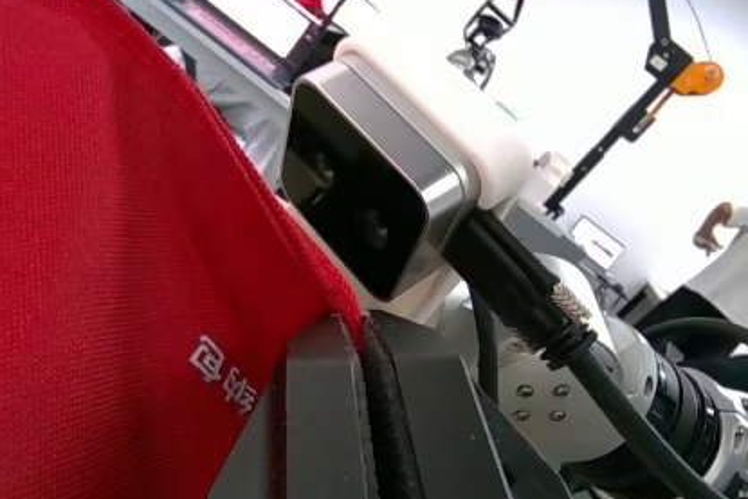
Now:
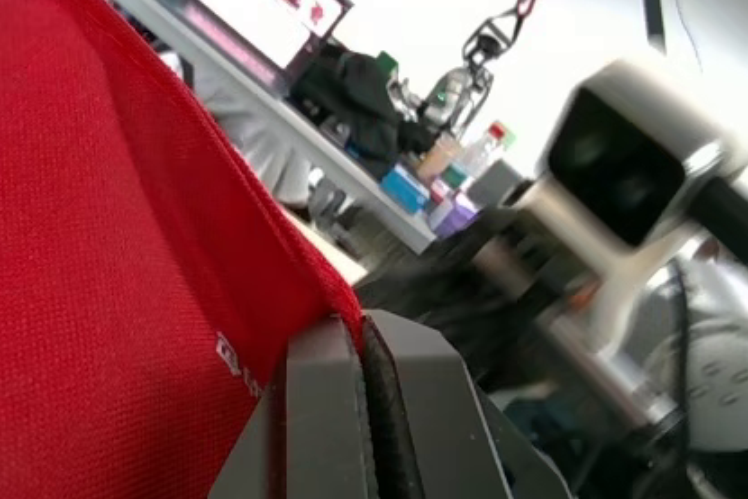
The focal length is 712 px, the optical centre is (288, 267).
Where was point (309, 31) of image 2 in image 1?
[307, 20]
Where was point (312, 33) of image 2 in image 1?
[311, 21]
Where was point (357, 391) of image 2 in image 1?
on the gripper
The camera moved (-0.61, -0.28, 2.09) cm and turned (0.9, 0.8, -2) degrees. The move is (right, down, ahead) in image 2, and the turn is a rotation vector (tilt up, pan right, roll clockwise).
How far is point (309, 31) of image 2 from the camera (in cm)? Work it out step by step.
Same point in image 1: (307, 20)
Lens distortion: small
With the camera's turn undone = (307, 20) rotated by (-0.9, -0.8, 2) degrees = (305, 33)
Shift in x = 305 − 309 = -4 px, too small to triangulate
Depth ≈ 140.9 cm
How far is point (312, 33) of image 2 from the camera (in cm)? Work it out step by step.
Same point in image 1: (311, 21)
Lens distortion: small
With the camera's turn undone = (311, 21) rotated by (-0.9, -0.8, 2) degrees = (309, 34)
Shift in x = 309 − 312 = -3 px, too small to triangulate
Depth ≈ 141.0 cm
